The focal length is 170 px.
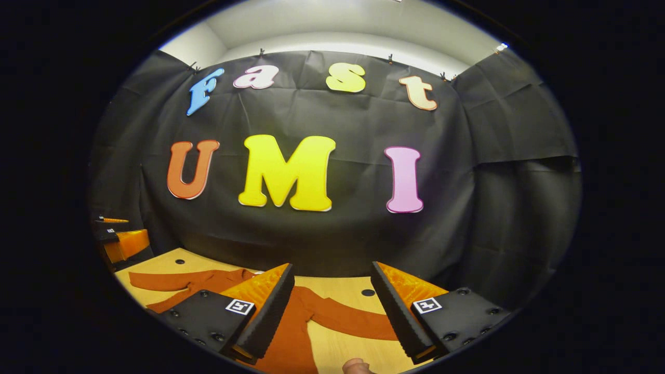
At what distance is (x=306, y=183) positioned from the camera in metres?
0.55

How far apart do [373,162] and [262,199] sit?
16.28 inches

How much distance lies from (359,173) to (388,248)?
0.34 m

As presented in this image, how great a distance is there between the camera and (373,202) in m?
0.57

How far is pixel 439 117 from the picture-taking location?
1.878ft

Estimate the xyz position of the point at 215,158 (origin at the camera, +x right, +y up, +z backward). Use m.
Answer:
(-0.451, 0.143, -0.511)

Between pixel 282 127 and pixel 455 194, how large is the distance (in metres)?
0.76

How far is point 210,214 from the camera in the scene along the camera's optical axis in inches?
20.60

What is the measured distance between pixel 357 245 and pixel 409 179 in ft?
1.10

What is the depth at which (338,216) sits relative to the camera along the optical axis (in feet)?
1.82

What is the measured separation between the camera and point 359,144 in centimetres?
56.5

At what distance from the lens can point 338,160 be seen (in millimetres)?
556

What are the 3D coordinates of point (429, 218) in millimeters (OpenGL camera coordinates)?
(383, -126, -578)

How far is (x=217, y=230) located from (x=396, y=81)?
1065 mm

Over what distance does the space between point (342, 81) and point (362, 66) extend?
0.18m

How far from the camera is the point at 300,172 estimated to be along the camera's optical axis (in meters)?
0.54

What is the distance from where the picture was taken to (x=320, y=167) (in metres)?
0.55

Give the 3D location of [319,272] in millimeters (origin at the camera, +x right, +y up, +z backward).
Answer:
(-52, -353, -566)
